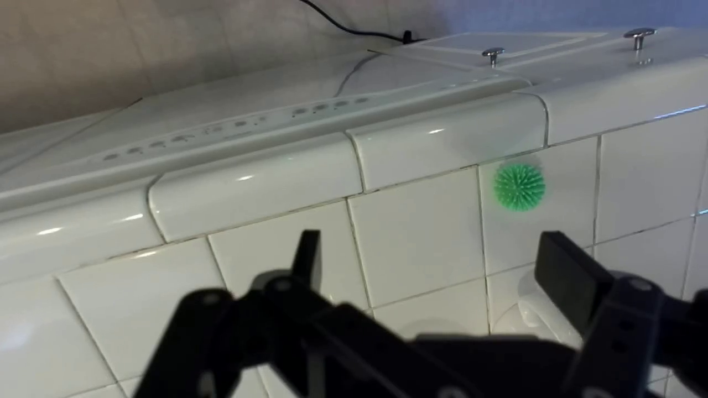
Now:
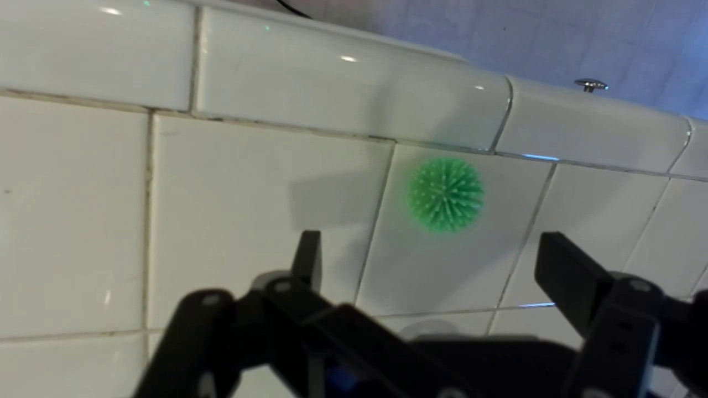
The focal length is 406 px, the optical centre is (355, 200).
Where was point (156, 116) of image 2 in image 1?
[348, 200]
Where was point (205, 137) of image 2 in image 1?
[373, 201]
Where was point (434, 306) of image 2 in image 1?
hidden
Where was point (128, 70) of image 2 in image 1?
[332, 184]
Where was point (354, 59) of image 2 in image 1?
[438, 130]
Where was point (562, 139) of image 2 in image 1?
[598, 118]
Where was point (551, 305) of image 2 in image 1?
[641, 231]
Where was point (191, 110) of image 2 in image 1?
[363, 191]
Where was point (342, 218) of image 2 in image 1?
[459, 218]
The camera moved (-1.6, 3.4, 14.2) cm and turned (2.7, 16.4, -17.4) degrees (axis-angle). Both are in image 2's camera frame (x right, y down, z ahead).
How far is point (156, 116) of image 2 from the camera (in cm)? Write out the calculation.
Same point in image 1: (348, 200)
Lens distortion: small
Corrected for the turn = (348, 200) rotated by (-2.7, -16.4, 17.4) degrees = (227, 199)
Parallax in y = 199 − 116 = 83 px
Pixels from centre = 199 − 200 = -1 px
Depth = (focal length × move down − pixels from centre × move ahead) / parallax = (406 × 3.4 − (-1) × 14.2) / 83 = (1380.4 − (-14.2)) / 83 = 1394.6 / 83 = 16.8 cm
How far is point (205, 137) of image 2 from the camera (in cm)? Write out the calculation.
Same point in image 1: (373, 201)
Lens distortion: small
Corrected for the turn = (373, 201) rotated by (-2.7, -16.4, 17.4) degrees = (252, 208)
Parallax in y = 208 − 137 = 71 px
Pixels from centre = 208 − 200 = 8 px
Depth = (focal length × move down − pixels from centre × move ahead) / parallax = (406 × 3.4 − 8 × 14.2) / 71 = (1380.4 − 113.6) / 71 = 1266.8 / 71 = 17.8 cm
